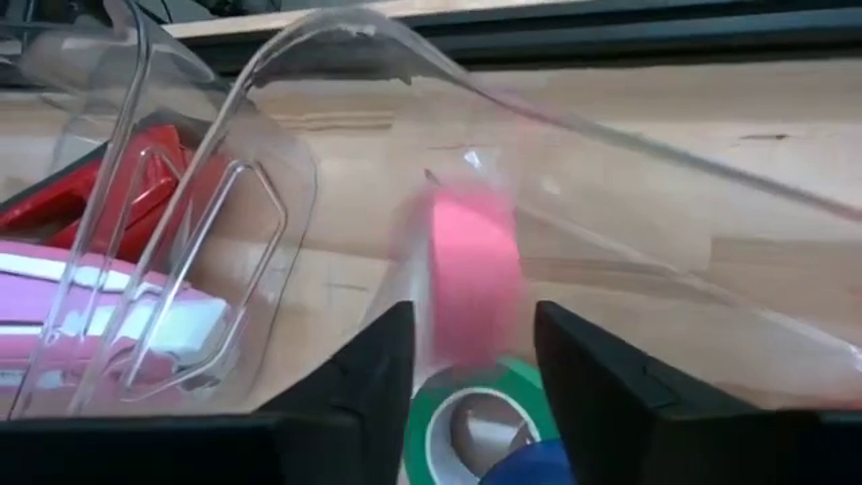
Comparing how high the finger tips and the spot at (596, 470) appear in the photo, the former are higher.
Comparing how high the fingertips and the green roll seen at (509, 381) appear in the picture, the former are higher.
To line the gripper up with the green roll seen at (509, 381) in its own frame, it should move 1.4cm to the right and 4.4cm down.
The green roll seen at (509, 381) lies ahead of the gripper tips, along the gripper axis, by 3.0cm.
